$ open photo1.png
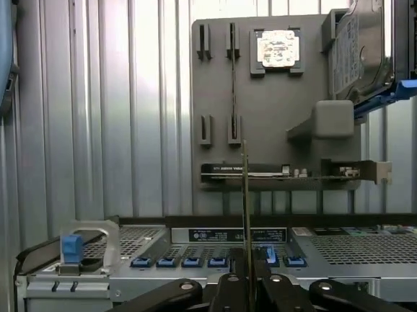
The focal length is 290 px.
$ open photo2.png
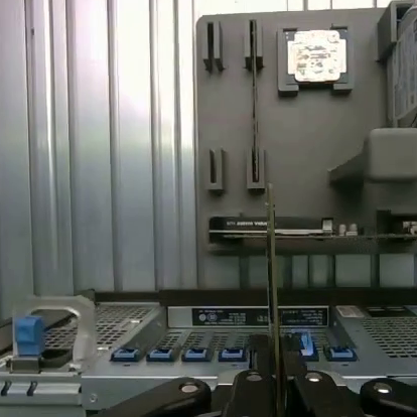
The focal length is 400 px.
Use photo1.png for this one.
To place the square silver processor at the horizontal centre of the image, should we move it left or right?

left

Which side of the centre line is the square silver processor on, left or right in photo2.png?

right

